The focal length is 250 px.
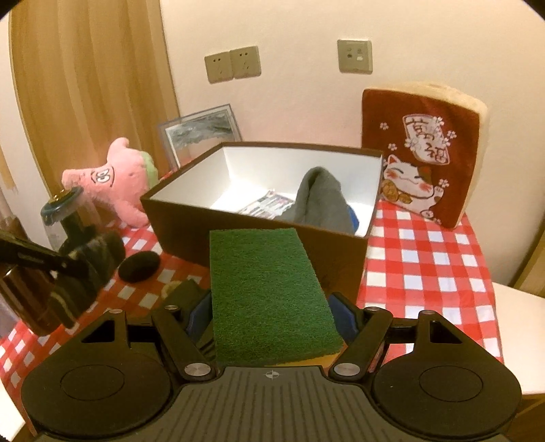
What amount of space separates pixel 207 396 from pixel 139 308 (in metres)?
0.36

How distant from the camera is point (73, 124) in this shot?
0.40 meters

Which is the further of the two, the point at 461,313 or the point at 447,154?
the point at 447,154

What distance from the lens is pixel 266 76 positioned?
0.59 metres

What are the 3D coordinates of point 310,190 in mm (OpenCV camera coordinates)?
(61, -70, 395)

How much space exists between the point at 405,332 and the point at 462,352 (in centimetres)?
2.8

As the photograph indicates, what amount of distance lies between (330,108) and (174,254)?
0.52 m

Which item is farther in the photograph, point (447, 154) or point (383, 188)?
point (383, 188)

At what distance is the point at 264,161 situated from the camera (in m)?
0.51

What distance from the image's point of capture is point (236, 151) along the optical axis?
0.52 meters

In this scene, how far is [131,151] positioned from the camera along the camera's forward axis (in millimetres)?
501

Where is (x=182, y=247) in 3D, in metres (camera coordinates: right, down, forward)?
(-0.141, 0.019, 0.388)

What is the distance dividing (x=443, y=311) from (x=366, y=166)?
275 millimetres

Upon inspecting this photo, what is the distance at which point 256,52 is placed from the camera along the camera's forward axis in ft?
1.80

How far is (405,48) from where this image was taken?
42.2 cm

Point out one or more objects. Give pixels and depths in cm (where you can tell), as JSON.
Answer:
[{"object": "printed packet", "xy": [269, 204], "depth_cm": 50.9}, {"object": "brown box", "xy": [327, 252], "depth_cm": 25.9}, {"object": "pink plush toy", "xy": [116, 180], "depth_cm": 45.8}, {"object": "green-topped yellow sponge", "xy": [269, 292]}, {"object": "red cat cushion", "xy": [422, 153], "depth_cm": 36.0}, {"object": "grey cloth", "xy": [322, 201], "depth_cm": 38.0}]

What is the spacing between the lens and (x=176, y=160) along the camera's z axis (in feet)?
2.02

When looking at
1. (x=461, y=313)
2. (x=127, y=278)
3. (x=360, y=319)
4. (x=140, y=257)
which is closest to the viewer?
(x=360, y=319)
